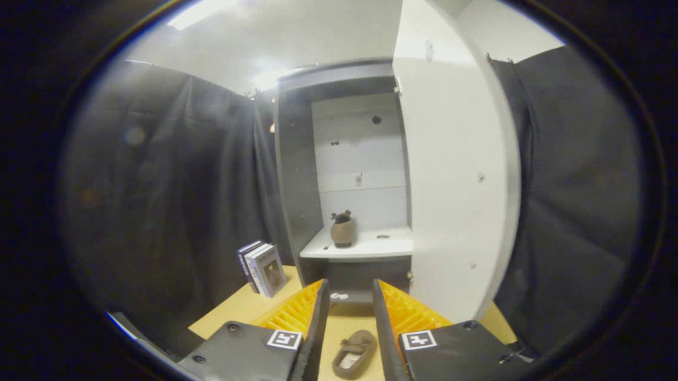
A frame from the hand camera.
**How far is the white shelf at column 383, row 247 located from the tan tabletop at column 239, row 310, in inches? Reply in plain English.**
The direct distance between the white shelf at column 383, row 247 and the tan tabletop at column 239, row 310 works out to 27.0 inches.

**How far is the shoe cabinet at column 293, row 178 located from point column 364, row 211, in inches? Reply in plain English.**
The direct distance between the shoe cabinet at column 293, row 178 and point column 364, row 211 works out to 13.0 inches.

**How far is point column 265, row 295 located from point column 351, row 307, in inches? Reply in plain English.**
The direct distance between point column 265, row 295 and point column 351, row 307 works out to 15.3 inches.

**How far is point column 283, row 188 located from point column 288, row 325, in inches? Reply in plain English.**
The direct distance between point column 283, row 188 and point column 288, row 325 works out to 18.3 inches.

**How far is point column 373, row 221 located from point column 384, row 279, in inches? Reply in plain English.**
The direct distance between point column 373, row 221 and point column 384, row 279 works out to 10.5 inches.

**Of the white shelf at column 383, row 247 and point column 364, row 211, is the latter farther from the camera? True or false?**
true

